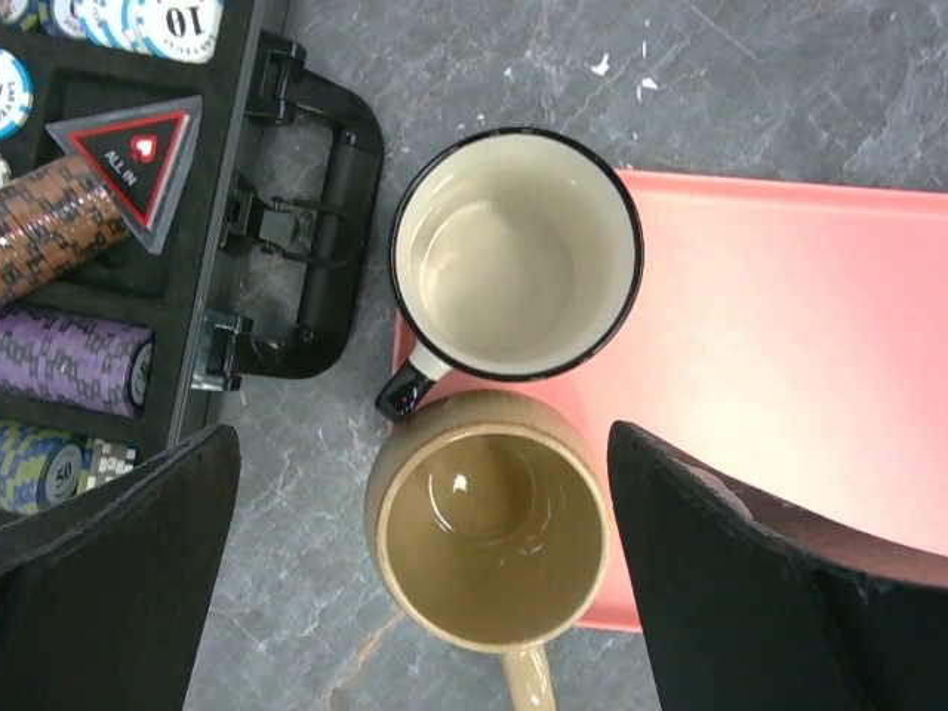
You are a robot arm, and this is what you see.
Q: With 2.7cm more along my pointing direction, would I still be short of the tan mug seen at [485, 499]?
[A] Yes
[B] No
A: [A] Yes
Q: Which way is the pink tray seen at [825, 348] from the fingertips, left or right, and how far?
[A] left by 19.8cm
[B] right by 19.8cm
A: [B] right by 19.8cm
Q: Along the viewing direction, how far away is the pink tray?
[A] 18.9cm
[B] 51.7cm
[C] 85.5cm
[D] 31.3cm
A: [D] 31.3cm
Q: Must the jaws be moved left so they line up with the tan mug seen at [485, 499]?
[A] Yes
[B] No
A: [B] No
